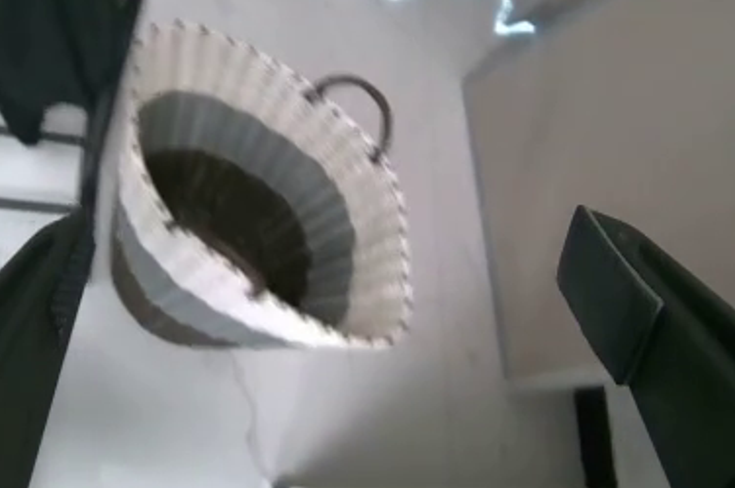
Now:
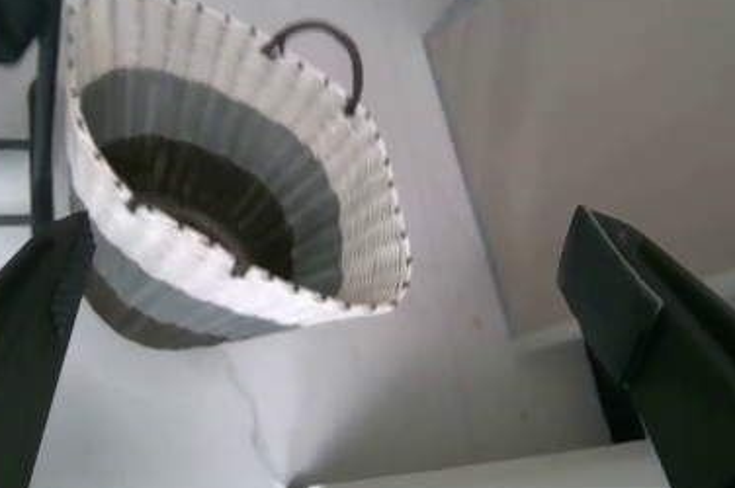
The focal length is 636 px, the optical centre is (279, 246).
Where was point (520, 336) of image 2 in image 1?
[513, 378]
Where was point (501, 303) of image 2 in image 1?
[499, 343]
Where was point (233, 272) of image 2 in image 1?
[250, 294]
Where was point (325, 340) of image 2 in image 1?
[327, 358]
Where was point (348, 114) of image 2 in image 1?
[373, 161]
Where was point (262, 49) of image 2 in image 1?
[304, 94]
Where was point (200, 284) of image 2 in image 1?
[220, 298]
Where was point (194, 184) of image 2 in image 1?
[227, 197]
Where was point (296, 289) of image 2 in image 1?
[304, 319]
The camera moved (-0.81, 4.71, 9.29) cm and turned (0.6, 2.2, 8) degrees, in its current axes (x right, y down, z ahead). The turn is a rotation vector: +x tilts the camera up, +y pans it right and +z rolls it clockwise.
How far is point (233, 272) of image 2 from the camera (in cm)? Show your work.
Same point in image 1: (250, 294)
Lens distortion: small
With the camera's turn undone = (250, 294) rotated by (-0.6, -2.2, -8) degrees = (233, 306)
Parallax in y = 306 - 272 = 34 px
Pixels from centre = 306 - 246 = 60 px
Depth = (focal length × move down - pixels from centre × move ahead) / parallax = (636 × 4.71 - 60 × 9.29) / 34 = (2995.56 - 557.4) / 34 = 2438.16 / 34 = 71.7 cm
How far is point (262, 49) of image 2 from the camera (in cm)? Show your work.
Same point in image 1: (304, 94)
Lens distortion: small
With the camera's turn undone = (304, 94) rotated by (-0.6, -2.2, -8) degrees = (259, 101)
Parallax in y = 101 - 49 = 52 px
Pixels from centre = 101 - 246 = -145 px
Depth = (focal length × move down - pixels from centre × move ahead) / parallax = (636 × 4.71 - (-145) × 9.29) / 52 = (2995.56 - (-1347.05)) / 52 = 4342.61 / 52 = 83.5 cm
